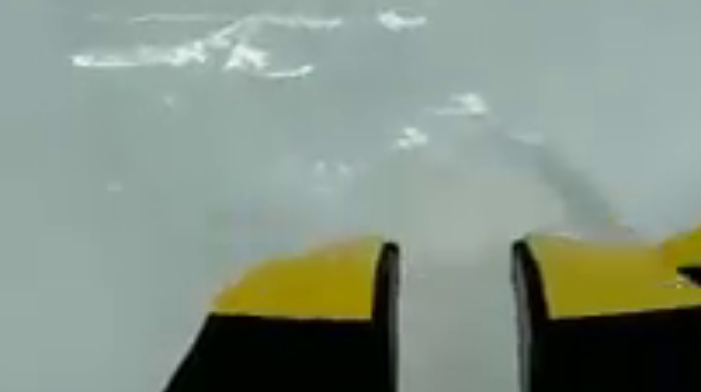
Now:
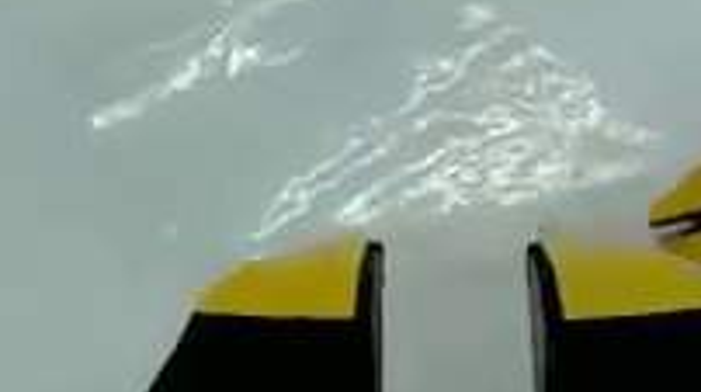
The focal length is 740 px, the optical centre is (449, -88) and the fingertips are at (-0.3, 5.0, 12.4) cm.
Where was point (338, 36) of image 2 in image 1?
[348, 71]
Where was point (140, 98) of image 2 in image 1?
[131, 57]
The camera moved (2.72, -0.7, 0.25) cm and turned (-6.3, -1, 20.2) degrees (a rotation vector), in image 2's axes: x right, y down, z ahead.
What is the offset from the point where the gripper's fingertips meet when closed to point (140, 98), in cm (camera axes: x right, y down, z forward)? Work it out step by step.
Match in image 1: (131, 57)
Lens distortion: too large to triangulate
Depth ≈ 26.4 cm
Right of the camera ≈ -12.0 cm
Down from the camera ≈ 7.3 cm
Offset = (right, down, depth) − fingertips = (-12.0, 7.3, 26.4) − (-0.3, 5.0, 12.4) = (-11.7, 2.3, 14.0) cm
Between the fingers? no
